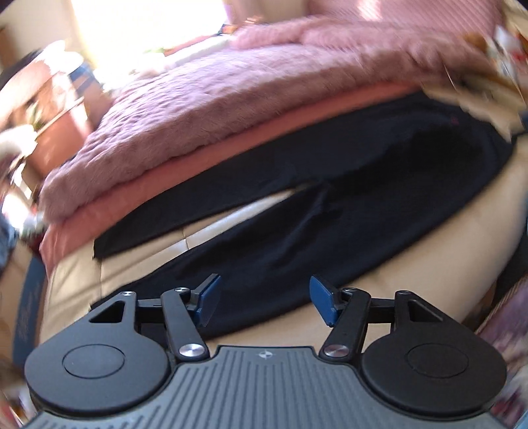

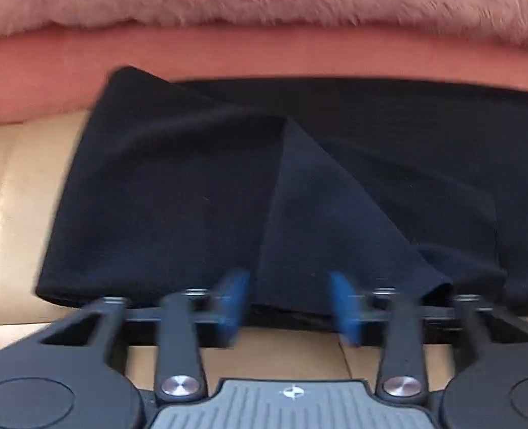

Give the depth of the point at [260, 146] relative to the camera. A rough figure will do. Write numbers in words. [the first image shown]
Fifty-two centimetres.
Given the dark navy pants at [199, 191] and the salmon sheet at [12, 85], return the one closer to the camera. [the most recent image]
The dark navy pants.
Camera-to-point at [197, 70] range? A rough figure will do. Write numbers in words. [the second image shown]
Twenty-eight centimetres.
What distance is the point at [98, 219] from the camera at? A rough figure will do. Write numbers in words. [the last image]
Eighteen centimetres.
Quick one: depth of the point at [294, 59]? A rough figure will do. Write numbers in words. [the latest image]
Thirty centimetres.
